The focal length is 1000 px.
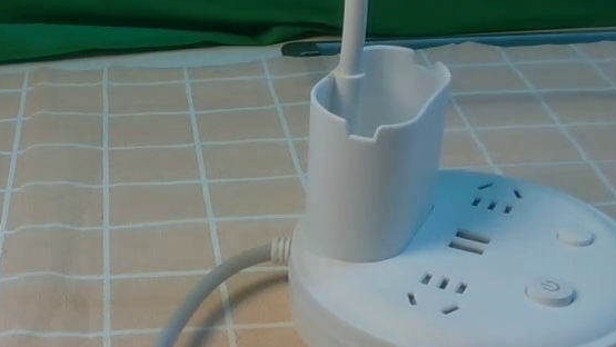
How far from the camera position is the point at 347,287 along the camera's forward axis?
375mm

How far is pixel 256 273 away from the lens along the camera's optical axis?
0.453m

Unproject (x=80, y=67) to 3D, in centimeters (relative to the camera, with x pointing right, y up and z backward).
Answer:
(-14.8, 7.0, -65.4)

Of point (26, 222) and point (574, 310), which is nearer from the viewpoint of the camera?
point (574, 310)

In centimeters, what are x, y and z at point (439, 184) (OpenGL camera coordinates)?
(5.5, -0.5, -43.0)

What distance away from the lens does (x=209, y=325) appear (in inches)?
16.40

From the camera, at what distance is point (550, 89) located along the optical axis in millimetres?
632

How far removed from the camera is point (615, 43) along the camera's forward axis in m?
0.701

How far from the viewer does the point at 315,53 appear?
686mm

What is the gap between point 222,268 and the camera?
1.431ft

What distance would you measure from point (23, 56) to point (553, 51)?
0.348m

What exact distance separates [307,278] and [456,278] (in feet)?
0.184

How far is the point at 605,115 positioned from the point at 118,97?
287 mm

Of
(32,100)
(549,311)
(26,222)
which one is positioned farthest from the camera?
(32,100)

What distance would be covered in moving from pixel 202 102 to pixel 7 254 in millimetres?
189

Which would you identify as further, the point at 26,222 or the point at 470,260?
the point at 26,222

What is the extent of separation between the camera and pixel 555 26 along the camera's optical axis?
0.675m

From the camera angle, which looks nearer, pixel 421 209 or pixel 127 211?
pixel 421 209

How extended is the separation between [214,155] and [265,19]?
16.9cm

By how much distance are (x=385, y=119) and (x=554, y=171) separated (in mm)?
180

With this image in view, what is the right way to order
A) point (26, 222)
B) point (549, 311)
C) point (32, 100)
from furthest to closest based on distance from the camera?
1. point (32, 100)
2. point (26, 222)
3. point (549, 311)

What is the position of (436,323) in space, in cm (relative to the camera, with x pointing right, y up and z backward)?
(4.5, -5.3, -35.5)

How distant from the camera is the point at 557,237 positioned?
1.304 feet
